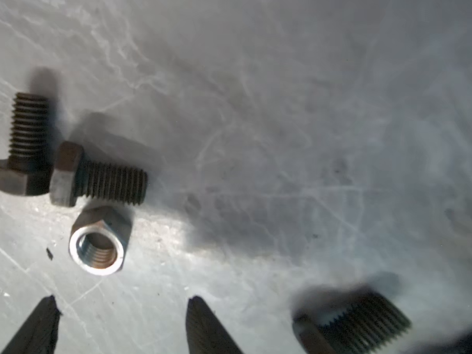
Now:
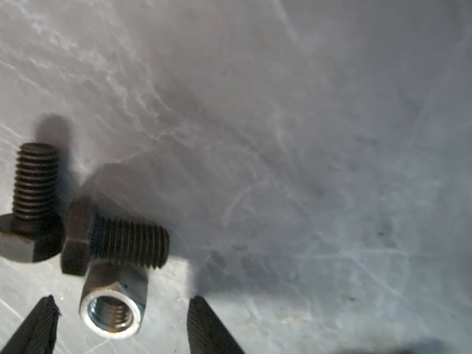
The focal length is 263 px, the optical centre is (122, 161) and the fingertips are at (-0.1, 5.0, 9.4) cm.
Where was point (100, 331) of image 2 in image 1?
[87, 268]
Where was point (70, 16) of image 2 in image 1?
out of view
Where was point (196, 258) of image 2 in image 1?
[174, 201]
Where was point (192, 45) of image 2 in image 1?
out of view
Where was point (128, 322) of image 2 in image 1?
[112, 258]
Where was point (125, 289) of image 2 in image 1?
[109, 226]
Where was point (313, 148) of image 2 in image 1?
[274, 92]
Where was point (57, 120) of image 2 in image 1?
[48, 73]
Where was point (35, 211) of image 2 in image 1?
[29, 151]
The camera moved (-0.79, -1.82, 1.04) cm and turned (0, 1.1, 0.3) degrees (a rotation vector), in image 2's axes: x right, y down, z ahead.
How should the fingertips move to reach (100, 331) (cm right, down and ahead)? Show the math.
Same point in image 1: (87, 268)
Lens distortion: small
Corrected for the turn = (87, 268) rotated by (0, -1.1, -0.3) degrees = (82, 268)
Shift in y = 268 - 331 = -63 px
Pixels from centre = 268 - 161 = 107 px
Depth = (focal length · move down - pixels from centre · move ahead) / shift = (263 · (-1.82) - 107 · 1.04) / (-63) = (-478.66 - 111.28) / (-63) = -589.94 / (-63) = 9.4 cm
Right of the camera ≈ -0.8 cm
Down from the camera ≈ 5.7 cm
From the fingertips = (right, down, depth) - fingertips = (-0.8, 5.7, 9.4) - (-0.1, 5.0, 9.4) = (-0.7, 0.7, 0.0) cm
Is that point where the fingertips would close? yes
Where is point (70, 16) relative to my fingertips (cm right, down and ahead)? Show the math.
Same point in image 1: out of view, so can't triangulate
Depth ≈ 7.8 cm
Right of the camera ≈ -1.5 cm
Down from the camera ≈ -4.0 cm
From the fingertips = (right, down, depth) - fingertips = (-1.5, -4.0, 7.8) - (-0.1, 5.0, 9.4) = (-1.4, -9.0, -1.6) cm
Is that point where the fingertips would close? no
